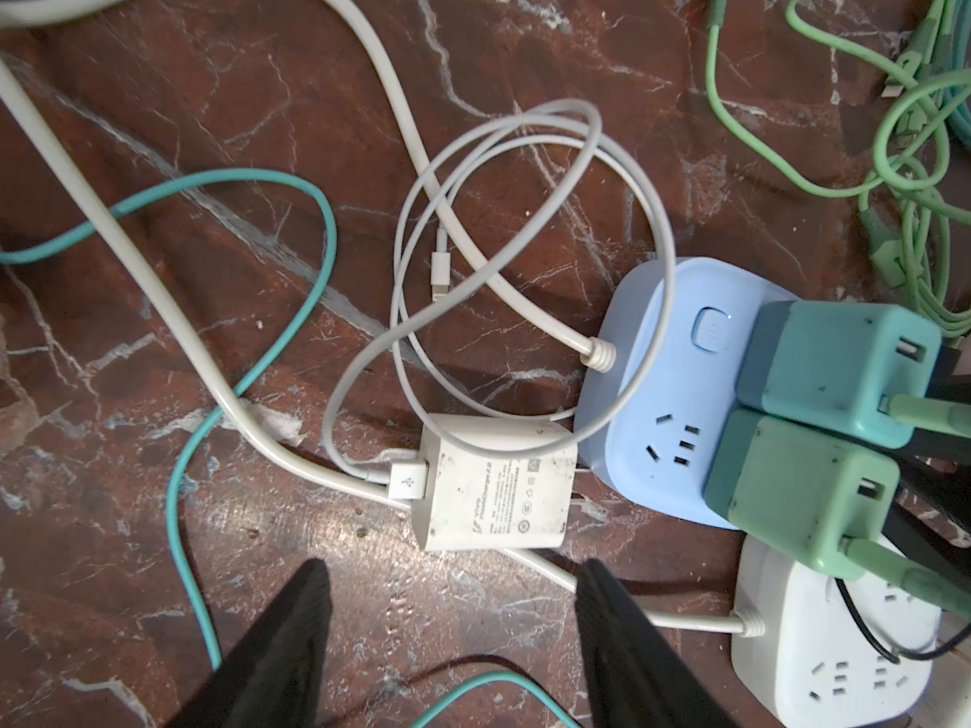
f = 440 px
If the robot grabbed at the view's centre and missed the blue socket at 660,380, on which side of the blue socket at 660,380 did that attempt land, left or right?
Left.
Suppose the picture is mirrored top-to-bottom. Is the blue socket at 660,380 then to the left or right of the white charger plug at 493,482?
Right.
